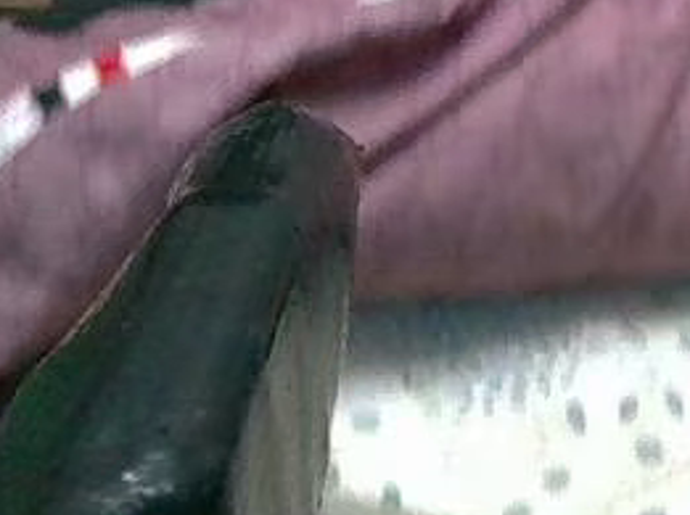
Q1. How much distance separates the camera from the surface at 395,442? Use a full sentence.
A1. The z-distance from the camera to the surface at 395,442 is 11.7 inches.

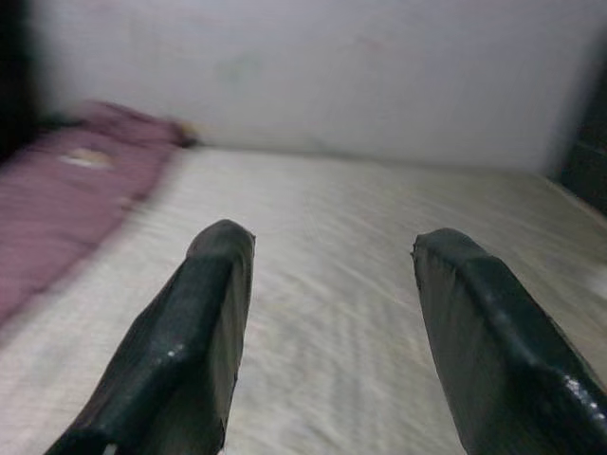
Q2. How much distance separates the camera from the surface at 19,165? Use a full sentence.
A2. The z-distance from the camera to the surface at 19,165 is 42.4 inches.

